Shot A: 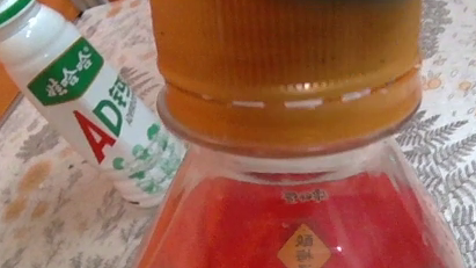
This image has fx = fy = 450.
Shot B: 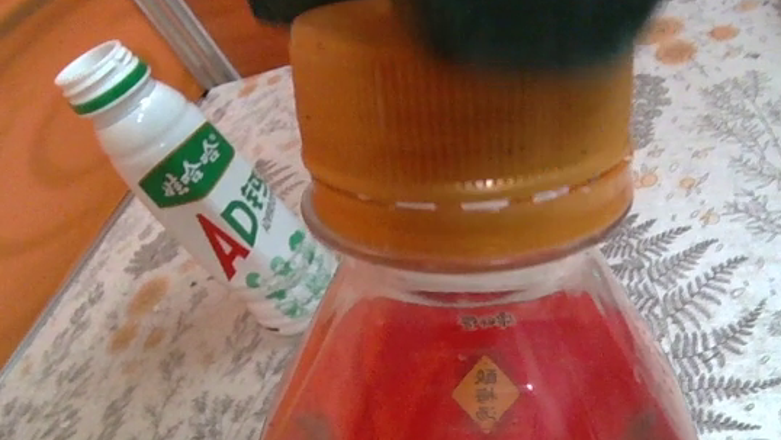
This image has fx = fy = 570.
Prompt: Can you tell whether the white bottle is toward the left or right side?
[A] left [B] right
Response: A

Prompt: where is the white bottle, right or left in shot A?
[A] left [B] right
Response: A

